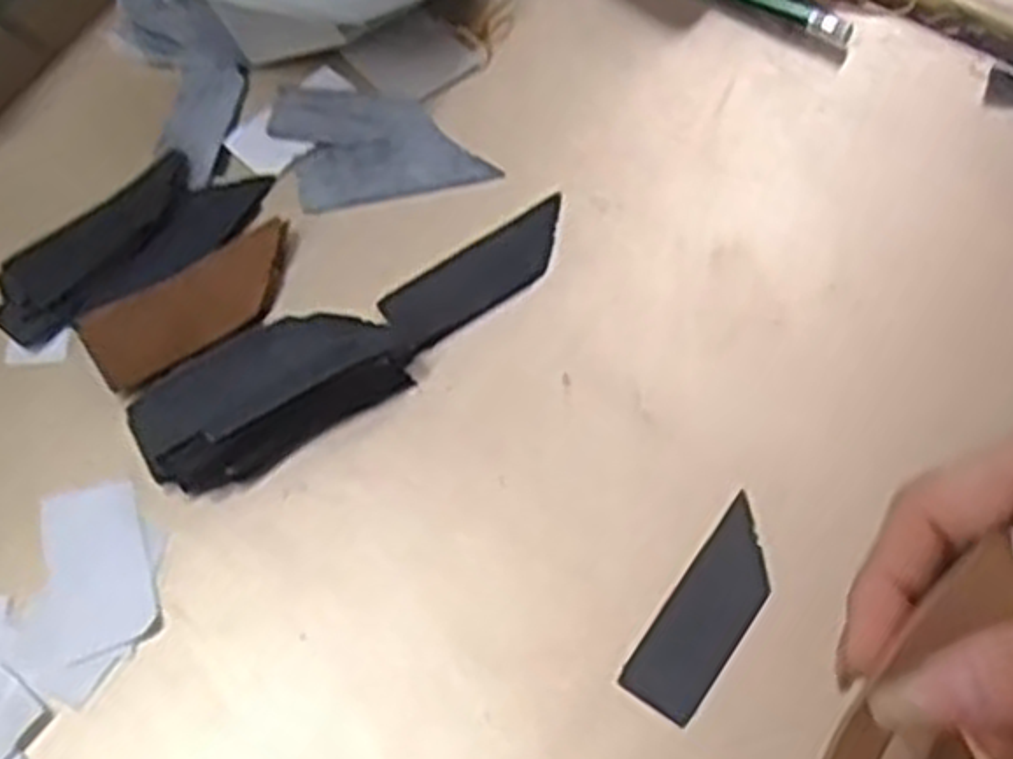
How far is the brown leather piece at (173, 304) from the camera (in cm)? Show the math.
Opposite edges: (80, 341), (288, 233)
Actual span ≈ 7.3 cm
Span in pixels = √((288 - 80)² + (341 - 233)²) = 234 px
Focal length ≈ 1220 px
Depth = focal length × actual span / span in pixels = 1220 × 7.3 / 234 = 38.1 cm
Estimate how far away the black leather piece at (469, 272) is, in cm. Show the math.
Opposite edges: (382, 317), (561, 208)
Actual span ≈ 6.7 cm
Span in pixels = √((561 - 382)² + (317 - 208)²) = 210 px
Depth = focal length × actual span / span in pixels = 1220 × 6.7 / 210 = 38.9 cm
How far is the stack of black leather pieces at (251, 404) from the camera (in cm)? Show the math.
Opposite edges: (147, 468), (389, 328)
Actual span ≈ 8.3 cm
Span in pixels = √((389 - 147)² + (468 - 328)²) = 280 px
Depth = focal length × actual span / span in pixels = 1220 × 8.3 / 280 = 36.2 cm
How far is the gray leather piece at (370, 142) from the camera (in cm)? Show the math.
Opposite edges: (302, 209), (503, 172)
Actual span ≈ 6.9 cm
Span in pixels = √((503 - 302)² + (209 - 172)²) = 204 px
Depth = focal length × actual span / span in pixels = 1220 × 6.9 / 204 = 41.3 cm
